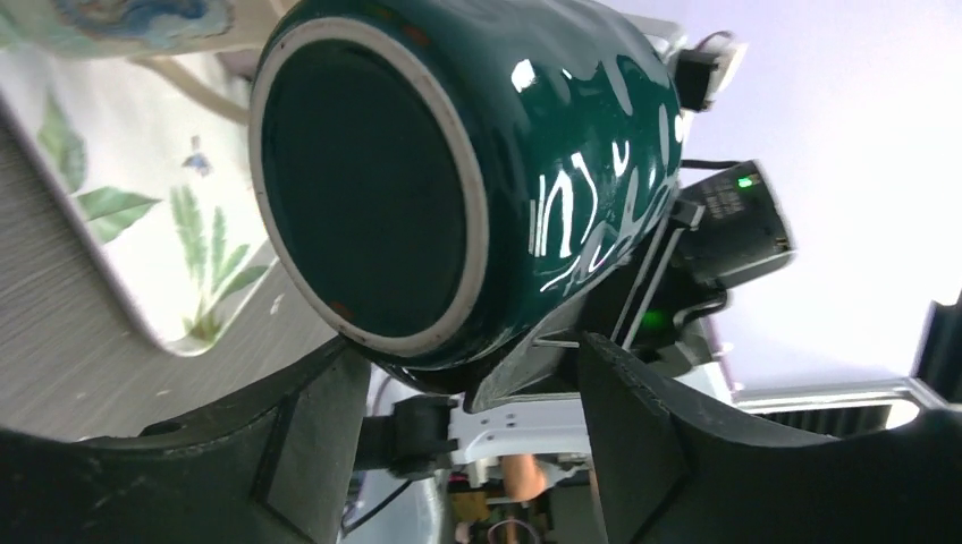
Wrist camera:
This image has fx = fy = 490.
To reach the mug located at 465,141, which way would the tray located at 138,155 need to slide across the image, right or left?
A. right
B. left
Answer: A. right
Destination is the mug. Moving the tray located at 138,155 there: closer to the camera or farther from the camera?
A. closer
B. farther
Answer: A. closer
